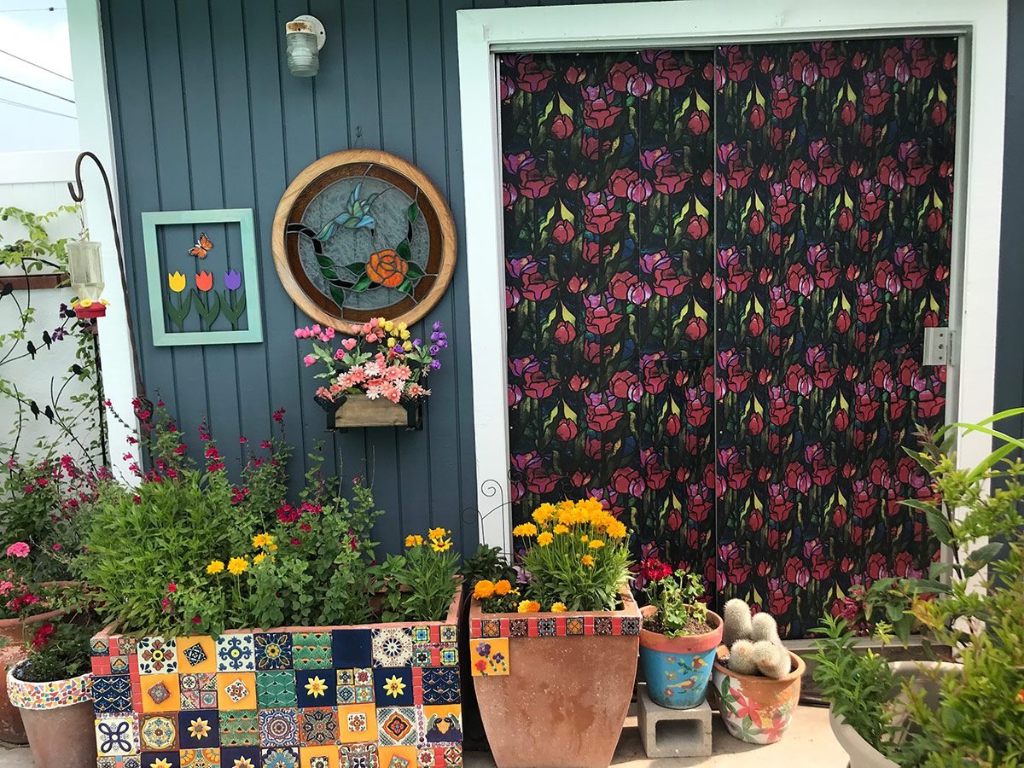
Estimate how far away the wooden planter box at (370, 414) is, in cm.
250.0
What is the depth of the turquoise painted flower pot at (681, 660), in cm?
229.7
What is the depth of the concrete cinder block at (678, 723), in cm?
230.3
